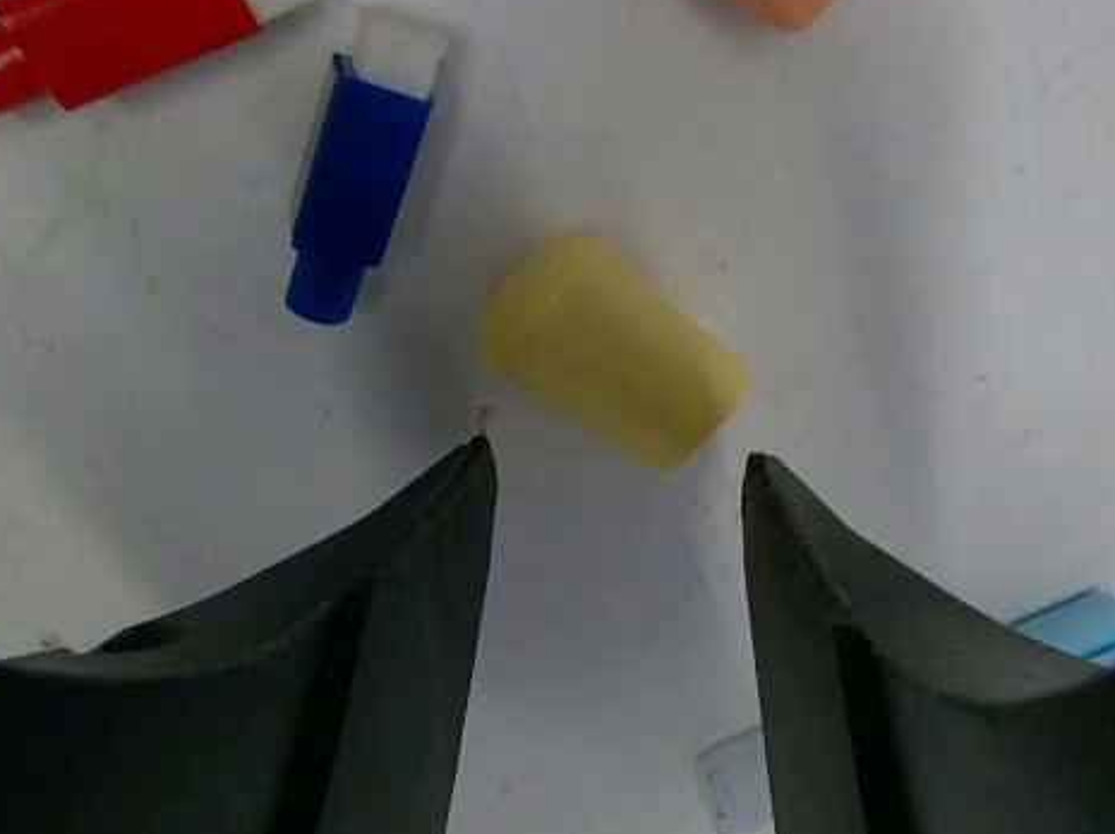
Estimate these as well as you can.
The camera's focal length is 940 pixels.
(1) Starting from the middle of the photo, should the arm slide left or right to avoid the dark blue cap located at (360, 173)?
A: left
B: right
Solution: B
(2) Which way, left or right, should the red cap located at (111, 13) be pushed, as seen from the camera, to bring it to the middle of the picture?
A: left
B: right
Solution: B
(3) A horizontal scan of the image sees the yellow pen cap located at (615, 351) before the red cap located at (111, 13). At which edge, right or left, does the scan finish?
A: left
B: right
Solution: A
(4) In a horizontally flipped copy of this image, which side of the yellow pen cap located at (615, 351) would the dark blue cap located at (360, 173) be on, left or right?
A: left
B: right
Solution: B
